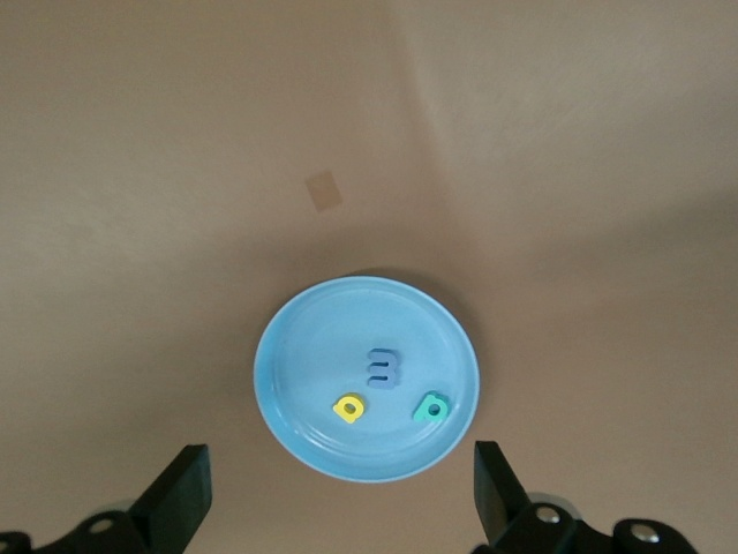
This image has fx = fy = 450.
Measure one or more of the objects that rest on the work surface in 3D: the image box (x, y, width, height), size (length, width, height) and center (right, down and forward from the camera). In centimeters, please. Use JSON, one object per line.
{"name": "blue plate", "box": [255, 277, 225, 205], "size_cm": [19.2, 19.2, 2.1], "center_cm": [-0.2, 9.4, 40.4]}

